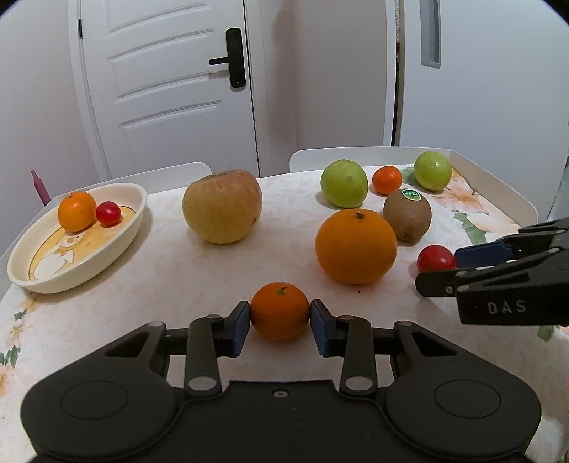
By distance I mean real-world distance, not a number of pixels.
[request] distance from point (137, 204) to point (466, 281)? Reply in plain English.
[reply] Straight line: 33.2 cm.
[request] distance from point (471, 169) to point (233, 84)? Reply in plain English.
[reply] Straight line: 99.9 cm.
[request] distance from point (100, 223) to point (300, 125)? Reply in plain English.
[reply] Straight line: 97.9 cm.
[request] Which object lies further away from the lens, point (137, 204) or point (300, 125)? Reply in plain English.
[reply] Point (300, 125).
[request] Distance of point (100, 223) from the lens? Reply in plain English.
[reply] The camera is 28.6 cm from point (100, 223).
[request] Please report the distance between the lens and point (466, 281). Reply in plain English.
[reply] 12.3 cm or so.
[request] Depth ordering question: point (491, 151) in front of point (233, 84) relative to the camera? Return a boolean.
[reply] True
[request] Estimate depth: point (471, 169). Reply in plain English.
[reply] Estimated at 31.5 cm.
